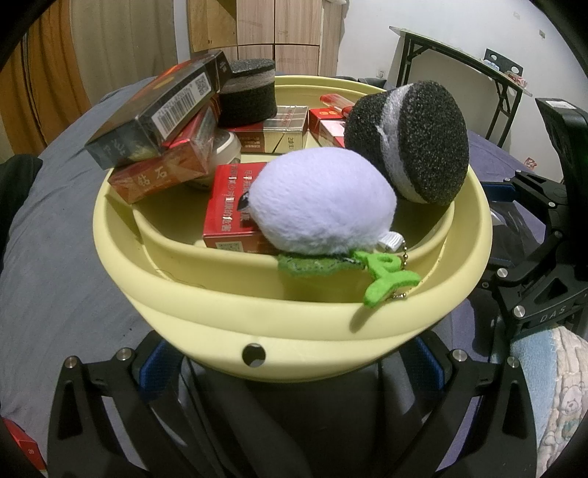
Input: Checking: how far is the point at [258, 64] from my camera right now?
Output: 0.131 m.
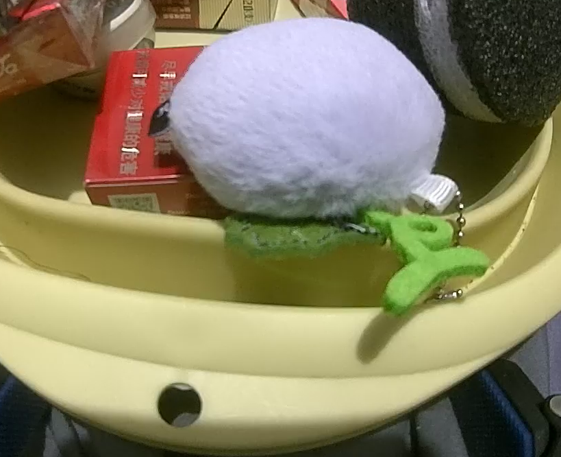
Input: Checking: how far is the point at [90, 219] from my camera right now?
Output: 0.071 m.
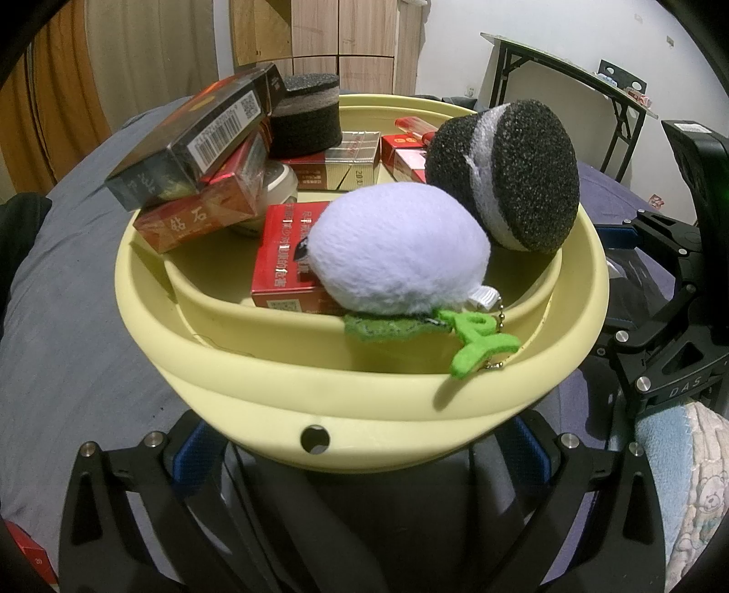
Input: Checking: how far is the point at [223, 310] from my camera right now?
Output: 0.076 m.
